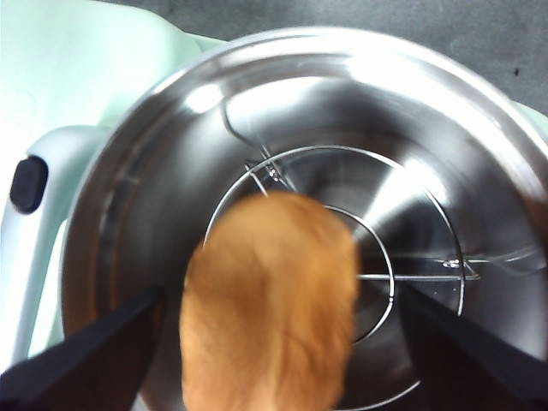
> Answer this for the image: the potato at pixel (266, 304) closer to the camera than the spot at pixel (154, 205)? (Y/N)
Y
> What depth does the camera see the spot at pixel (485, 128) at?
About 0.098 metres
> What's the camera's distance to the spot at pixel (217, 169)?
About 0.143 metres
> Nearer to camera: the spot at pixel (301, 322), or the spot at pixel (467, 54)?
The spot at pixel (301, 322)
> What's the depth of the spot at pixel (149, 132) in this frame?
About 0.125 metres
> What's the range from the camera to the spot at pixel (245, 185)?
About 0.150 metres
